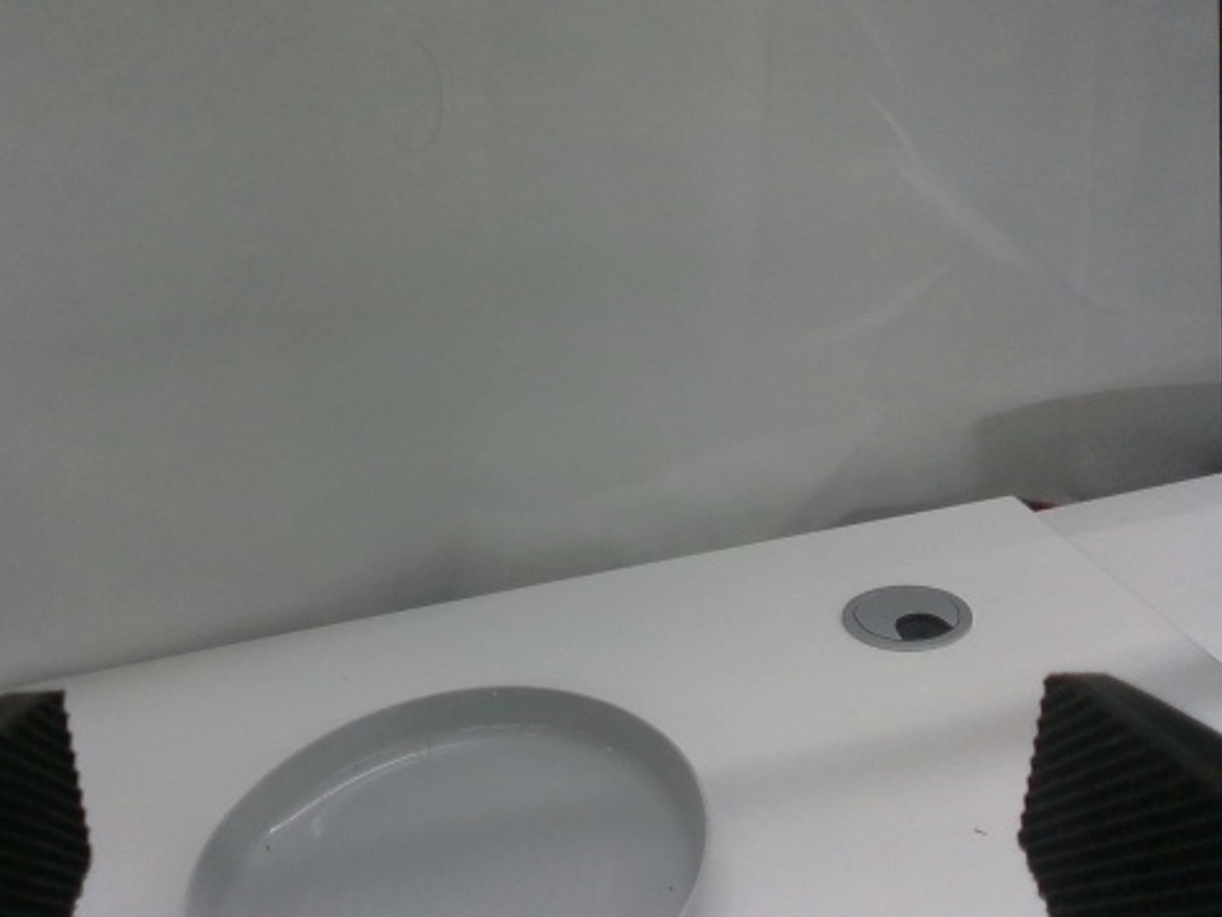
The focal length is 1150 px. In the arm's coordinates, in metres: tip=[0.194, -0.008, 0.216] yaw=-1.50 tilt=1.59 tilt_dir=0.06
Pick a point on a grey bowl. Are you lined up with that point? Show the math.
Grey bowl: at (454, 803)
Where the gripper would land if lowered straight down: below the picture
Gap right in the picture: about -0.060 m
Gap up in the picture: about 0.287 m
Picture right, in the arm's axes = (cos(yaw), sin(yaw)) = (cos(-1.50), sin(-1.50)) = (0.071, -0.997)
Picture up, in the arm's axes = (-sin(yaw), cos(yaw)) = (0.997, 0.071)
Move = gap right * picture right + gap up * picture up = -0.060 * (0.071, -0.997) + 0.287 * (0.997, 0.071) = (0.282, 0.080) m
Target = tip + move = (0.194, -0.008) + (0.282, 0.080) = (0.476, 0.072) m
Distance to move = sqrt(0.282^2 + 0.080^2) = 0.293 m
Lined up (within 0.02 m)? 0.293 >= 0.02, so no
